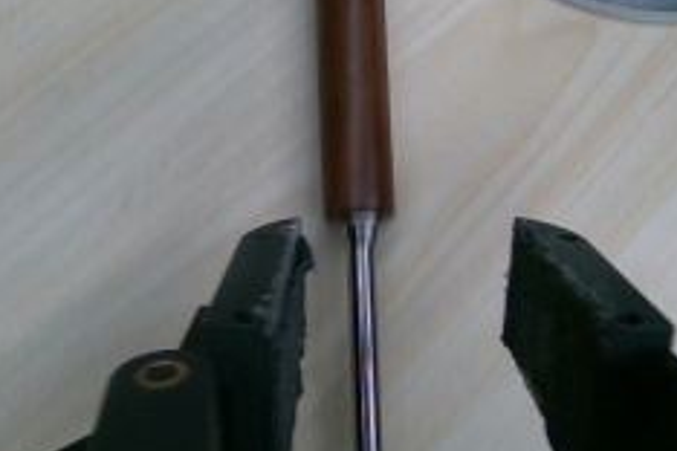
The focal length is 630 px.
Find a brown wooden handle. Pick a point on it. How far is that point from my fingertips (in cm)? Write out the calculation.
Where the fingertips would meet: pixel (406, 273), depth ≈ 11.4 cm
Brown wooden handle: pixel (354, 102), depth ≈ 15.6 cm
Forward = object depth − fingertip depth = 15.6 − 11.4 = 4.2 cm
Right of the fingertips ≈ -0.9 cm
Down from the fingertips ≈ -3.9 cm
Straight-line distance = √(forward² + right² + down²) = √(4.2² + (-0.9)² + (-3.9)²) = 5.8 cm
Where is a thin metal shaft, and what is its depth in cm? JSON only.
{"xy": [363, 221], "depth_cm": 15.2}
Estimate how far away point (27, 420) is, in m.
0.146
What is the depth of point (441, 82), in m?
0.170
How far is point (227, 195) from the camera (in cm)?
16.0
